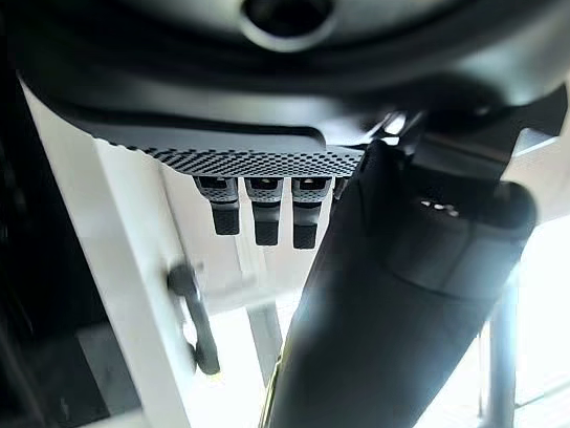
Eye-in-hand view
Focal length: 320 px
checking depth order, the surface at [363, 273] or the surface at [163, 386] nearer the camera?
the surface at [363, 273]
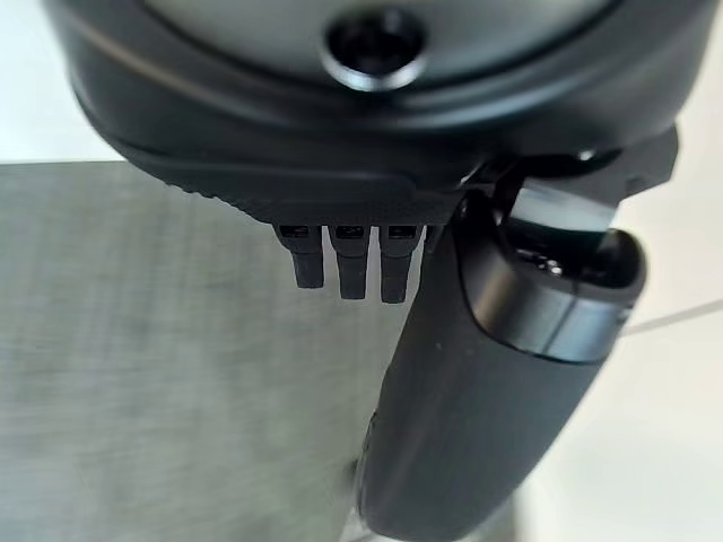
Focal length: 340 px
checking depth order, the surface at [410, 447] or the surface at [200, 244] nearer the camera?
the surface at [410, 447]
